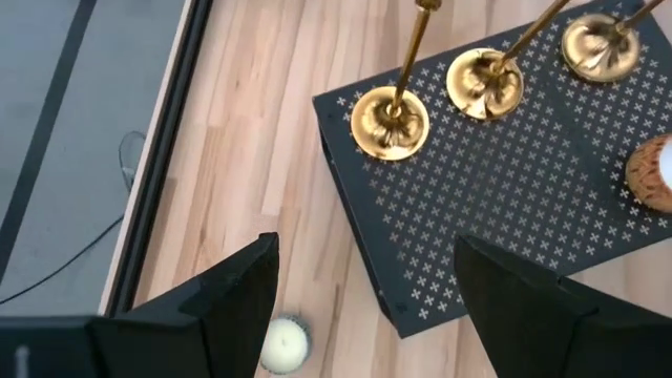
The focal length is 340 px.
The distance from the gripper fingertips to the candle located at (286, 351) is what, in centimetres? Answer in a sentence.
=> That's about 30.3cm.
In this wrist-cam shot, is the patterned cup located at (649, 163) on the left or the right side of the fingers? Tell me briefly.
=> Right, as far as I can tell.
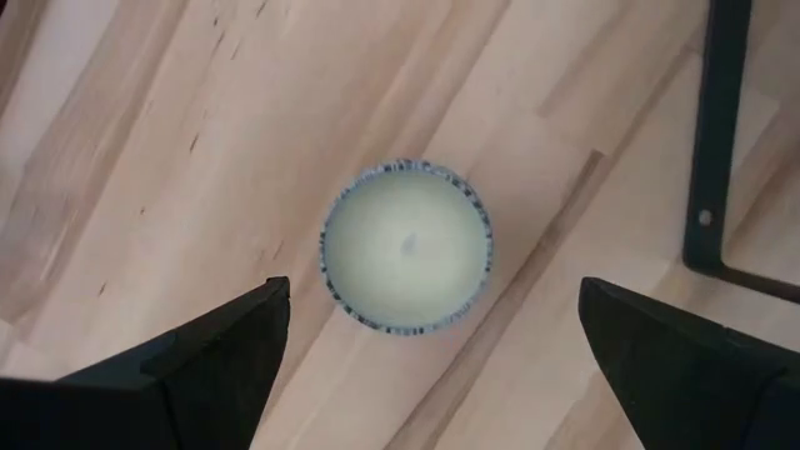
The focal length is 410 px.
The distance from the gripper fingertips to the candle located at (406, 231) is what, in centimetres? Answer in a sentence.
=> That's about 3.5cm.
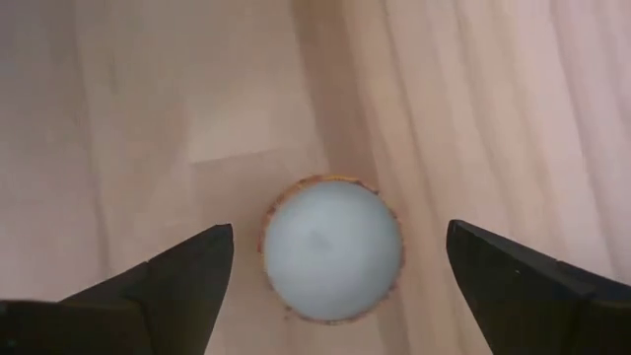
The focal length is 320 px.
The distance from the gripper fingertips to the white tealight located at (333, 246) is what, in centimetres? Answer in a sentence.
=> That's about 2.3cm.
